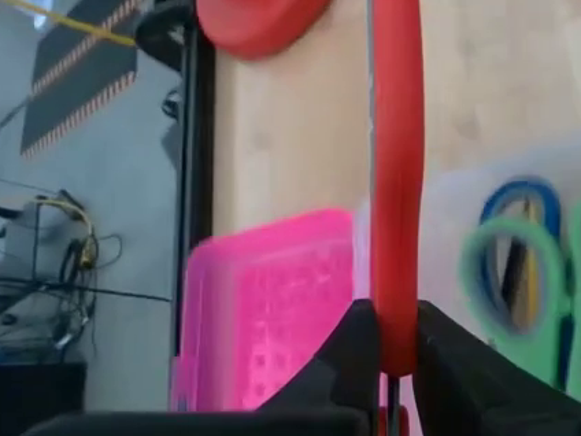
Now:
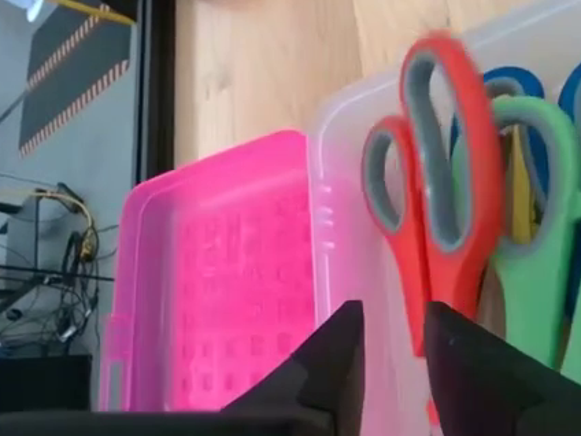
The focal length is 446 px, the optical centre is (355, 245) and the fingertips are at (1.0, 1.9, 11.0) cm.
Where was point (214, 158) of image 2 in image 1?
[266, 227]
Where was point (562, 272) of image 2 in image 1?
[554, 355]
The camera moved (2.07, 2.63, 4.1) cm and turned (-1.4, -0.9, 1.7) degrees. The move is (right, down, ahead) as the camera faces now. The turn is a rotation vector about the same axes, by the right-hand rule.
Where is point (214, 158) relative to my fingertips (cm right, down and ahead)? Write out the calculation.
In image 1: (266, 227)
Lens distortion: small
With the camera's turn undone = (266, 227) rotated by (1.4, 0.9, -1.7) degrees = (273, 219)
Shift in y = 219 - 158 = 61 px
Pixels from centre = 219 - 245 = -26 px
Depth = (focal length × move down - pixels from centre × move ahead) / shift = (446 × 2.63 - (-26) × 4.1) / 61 = (1172.98 - (-106.6)) / 61 = 1279.58 / 61 = 21.0 cm
Right of the camera = (x - centre x) × depth / focal length = (214 - 355) × 21.0 / 446 = -6.6 cm
Down from the camera = (y - centre y) × depth / focal length = (158 - 245) × 21.0 / 446 = -4.1 cm
Offset = (right, down, depth) - fingertips = (-6.6, -4.1, 21.0) - (1.0, 1.9, 11.0) = (-7.6, -6.0, 10.0) cm
Between the fingers? no
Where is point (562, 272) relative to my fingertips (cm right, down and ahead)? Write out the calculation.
In image 1: (554, 355)
Lens distortion: small
With the camera's turn undone = (554, 355) rotated by (1.4, 0.9, -1.7) degrees = (564, 338)
Shift in y = 338 - 272 = 66 px
Pixels from centre = 338 - 245 = 93 px
Depth = (focal length × move down - pixels from centre × move ahead) / shift = (446 × 2.63 - 93 × 4.1) / 66 = (1172.98 - 381.3) / 66 = 791.68 / 66 = 12.0 cm
Right of the camera = (x - centre x) × depth / focal length = (562 - 355) × 12.0 / 446 = 5.6 cm
Down from the camera = (y - centre y) × depth / focal length = (272 - 245) × 12.0 / 446 = 0.7 cm
Offset = (right, down, depth) - fingertips = (5.6, 0.7, 12.0) - (1.0, 1.9, 11.0) = (4.6, -1.2, 1.0) cm
Between the fingers? maybe
